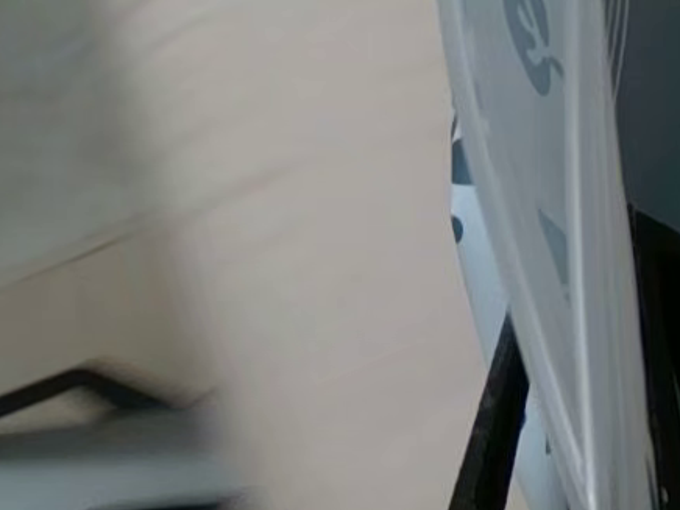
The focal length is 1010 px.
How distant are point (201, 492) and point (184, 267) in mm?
551

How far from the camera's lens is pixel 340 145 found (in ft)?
0.806

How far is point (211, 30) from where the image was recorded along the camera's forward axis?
0.910 feet

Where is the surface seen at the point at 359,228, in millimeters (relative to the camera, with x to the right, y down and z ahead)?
(5, -6, 234)

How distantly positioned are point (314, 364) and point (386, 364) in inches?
0.66

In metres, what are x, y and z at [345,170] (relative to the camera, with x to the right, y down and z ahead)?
(0.002, -0.020, 0.242)

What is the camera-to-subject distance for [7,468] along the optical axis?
79.8 cm

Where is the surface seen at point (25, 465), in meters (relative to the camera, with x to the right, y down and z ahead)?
(-0.228, 0.157, 0.798)

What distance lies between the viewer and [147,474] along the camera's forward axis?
779 mm

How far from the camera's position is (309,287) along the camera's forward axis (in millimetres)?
232

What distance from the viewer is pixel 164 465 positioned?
0.775 metres

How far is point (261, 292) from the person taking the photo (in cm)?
23.7

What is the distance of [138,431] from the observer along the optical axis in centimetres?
79.4

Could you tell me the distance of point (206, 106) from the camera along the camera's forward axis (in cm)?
26.7
